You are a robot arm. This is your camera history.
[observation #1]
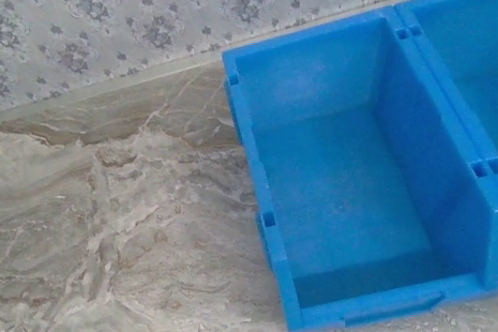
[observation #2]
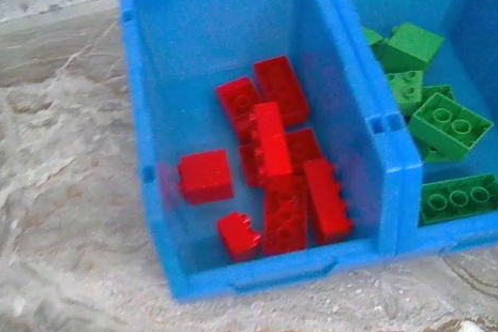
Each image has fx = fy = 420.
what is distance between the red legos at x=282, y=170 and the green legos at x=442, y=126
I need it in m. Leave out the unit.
0.131
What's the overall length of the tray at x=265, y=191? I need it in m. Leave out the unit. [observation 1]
0.246
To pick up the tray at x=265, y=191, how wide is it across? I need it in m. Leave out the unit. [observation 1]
0.151
